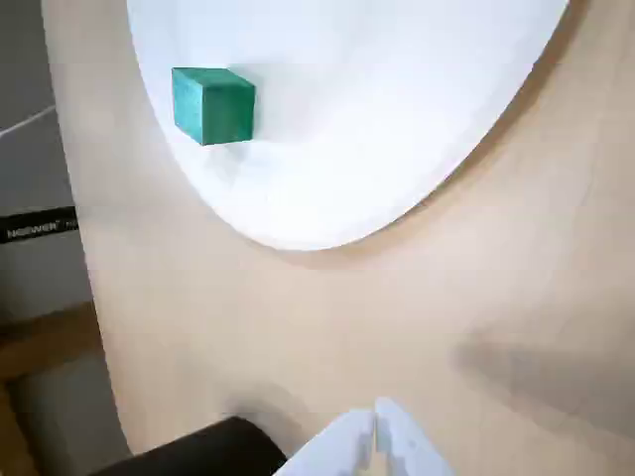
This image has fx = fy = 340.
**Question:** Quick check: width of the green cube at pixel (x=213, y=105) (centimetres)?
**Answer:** About 3.0 cm across.

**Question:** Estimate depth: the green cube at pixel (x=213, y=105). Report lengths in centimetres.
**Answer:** Somewhere near 12.2 cm.

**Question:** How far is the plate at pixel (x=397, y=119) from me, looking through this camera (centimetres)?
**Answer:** Approximately 9.9 cm.

